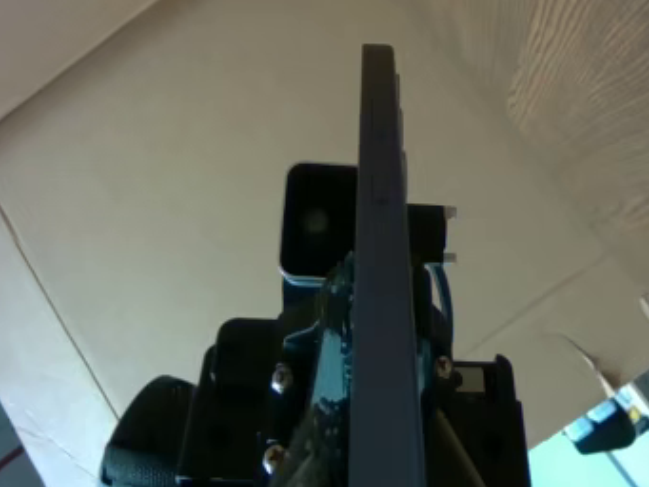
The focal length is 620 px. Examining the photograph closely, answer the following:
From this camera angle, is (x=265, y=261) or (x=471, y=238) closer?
(x=471, y=238)

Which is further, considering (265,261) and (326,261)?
(265,261)

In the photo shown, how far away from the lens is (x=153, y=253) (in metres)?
0.906

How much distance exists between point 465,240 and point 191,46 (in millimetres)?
480

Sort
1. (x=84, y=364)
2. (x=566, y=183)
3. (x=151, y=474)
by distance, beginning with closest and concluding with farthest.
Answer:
1. (x=151, y=474)
2. (x=566, y=183)
3. (x=84, y=364)

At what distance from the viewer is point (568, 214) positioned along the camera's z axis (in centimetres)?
76.1

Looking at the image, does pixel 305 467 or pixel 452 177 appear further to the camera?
pixel 452 177

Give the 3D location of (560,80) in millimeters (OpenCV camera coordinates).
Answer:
(187, -129, 464)

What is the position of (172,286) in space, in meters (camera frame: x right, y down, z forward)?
(-0.208, 0.058, 0.897)

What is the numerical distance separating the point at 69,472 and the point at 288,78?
25.08 inches

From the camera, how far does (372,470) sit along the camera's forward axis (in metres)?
0.065

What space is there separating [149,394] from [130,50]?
0.763m

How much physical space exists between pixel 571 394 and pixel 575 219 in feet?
0.729

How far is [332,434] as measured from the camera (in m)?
0.076

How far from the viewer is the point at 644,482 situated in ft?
9.067

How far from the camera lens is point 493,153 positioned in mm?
797

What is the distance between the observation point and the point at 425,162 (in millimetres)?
818

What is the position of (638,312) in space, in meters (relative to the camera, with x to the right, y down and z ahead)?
(0.399, 0.089, 0.745)

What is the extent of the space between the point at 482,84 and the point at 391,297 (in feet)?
2.323

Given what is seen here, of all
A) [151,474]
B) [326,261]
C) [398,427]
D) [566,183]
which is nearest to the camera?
[398,427]

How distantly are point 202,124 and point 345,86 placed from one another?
21.1cm

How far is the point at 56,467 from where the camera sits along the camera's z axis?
0.945 m

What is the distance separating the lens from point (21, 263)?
3.168 feet
